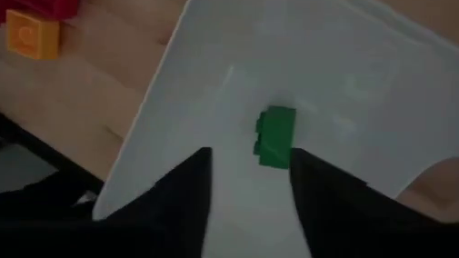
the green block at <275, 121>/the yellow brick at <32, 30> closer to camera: green block
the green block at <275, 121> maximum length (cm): 4.0
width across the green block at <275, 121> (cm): 2.2
